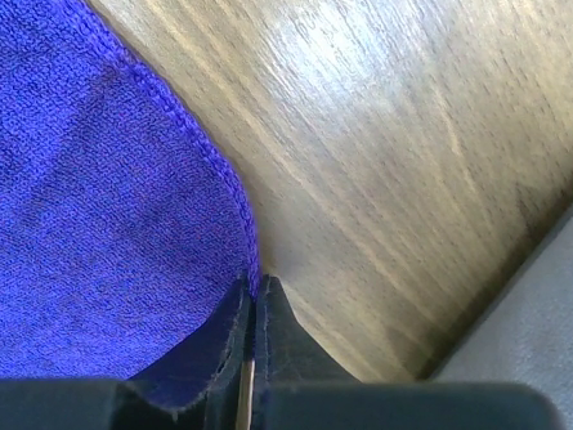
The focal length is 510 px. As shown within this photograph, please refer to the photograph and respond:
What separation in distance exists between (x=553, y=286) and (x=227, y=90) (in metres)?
0.096

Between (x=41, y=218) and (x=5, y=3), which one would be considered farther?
(x=41, y=218)

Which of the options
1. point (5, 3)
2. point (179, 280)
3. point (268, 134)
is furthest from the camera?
point (179, 280)

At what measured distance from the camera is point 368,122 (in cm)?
12.9

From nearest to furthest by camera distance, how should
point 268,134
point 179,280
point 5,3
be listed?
point 5,3, point 268,134, point 179,280

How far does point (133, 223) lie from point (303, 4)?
0.070 m

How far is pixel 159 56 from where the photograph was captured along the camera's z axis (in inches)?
4.42

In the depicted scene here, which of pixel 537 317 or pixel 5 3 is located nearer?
pixel 5 3

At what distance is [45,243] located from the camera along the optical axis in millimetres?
136

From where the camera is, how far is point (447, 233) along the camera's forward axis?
0.154 meters

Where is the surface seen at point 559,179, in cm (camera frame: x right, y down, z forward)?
(7.9, -1.0, 14.8)

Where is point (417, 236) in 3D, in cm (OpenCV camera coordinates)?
(3.9, 0.6, 15.3)

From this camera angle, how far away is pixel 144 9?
0.349 feet

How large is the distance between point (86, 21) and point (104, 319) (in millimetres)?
88

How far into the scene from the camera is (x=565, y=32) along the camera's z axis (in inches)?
4.82

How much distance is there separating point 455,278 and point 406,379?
0.050m

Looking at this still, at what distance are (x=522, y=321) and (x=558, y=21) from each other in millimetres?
76

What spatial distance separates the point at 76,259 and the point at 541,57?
0.433ft

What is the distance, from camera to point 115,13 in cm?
10.6

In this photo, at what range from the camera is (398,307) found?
169 millimetres

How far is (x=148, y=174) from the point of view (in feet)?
0.418

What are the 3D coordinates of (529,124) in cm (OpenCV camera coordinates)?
(6.4, -2.4, 13.6)

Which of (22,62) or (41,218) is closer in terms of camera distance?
(22,62)
